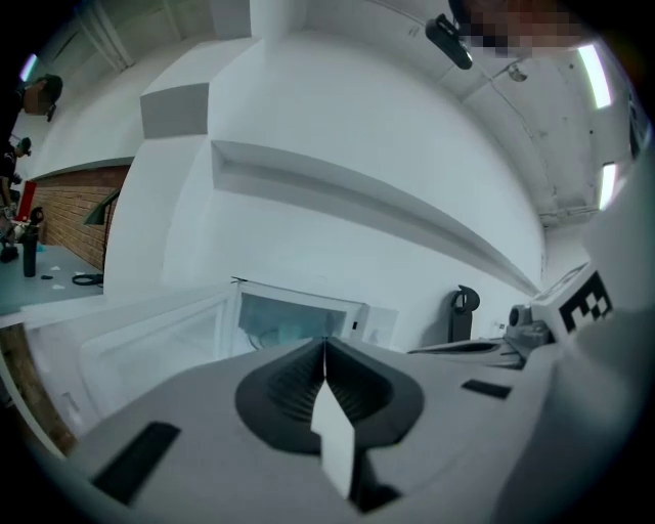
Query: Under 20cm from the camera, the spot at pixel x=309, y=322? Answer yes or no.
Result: no
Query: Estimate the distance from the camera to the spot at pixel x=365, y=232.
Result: 72.9cm
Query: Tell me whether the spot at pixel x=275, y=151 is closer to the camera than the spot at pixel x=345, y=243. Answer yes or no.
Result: yes
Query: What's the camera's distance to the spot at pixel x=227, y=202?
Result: 59.1cm
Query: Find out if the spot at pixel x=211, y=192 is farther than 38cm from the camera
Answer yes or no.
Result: yes
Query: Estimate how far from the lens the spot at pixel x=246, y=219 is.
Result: 61.1cm
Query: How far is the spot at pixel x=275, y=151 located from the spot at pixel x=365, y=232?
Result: 52.7cm
